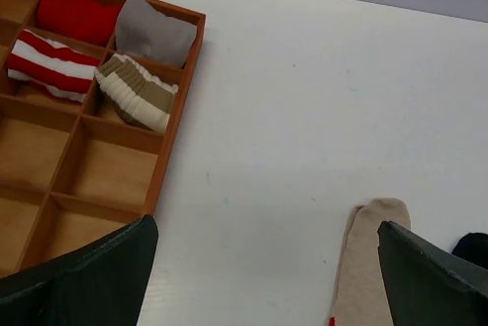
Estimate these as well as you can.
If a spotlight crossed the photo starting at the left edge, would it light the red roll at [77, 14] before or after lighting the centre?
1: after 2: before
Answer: 2
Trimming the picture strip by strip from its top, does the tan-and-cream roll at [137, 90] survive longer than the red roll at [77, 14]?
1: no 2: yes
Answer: 2
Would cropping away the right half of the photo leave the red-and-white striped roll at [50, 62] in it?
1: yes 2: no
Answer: 1
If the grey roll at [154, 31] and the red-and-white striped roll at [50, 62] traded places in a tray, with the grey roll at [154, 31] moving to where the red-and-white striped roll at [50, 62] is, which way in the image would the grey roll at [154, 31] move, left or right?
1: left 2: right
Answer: 1
